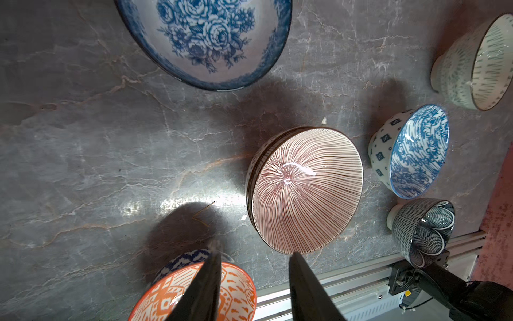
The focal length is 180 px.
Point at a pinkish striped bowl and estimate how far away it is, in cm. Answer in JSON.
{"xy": [305, 172], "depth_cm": 20.8}
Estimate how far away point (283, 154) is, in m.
0.19
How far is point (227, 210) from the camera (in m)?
0.22
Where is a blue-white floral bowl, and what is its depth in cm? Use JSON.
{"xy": [216, 42], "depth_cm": 16.7}
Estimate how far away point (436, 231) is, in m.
0.32
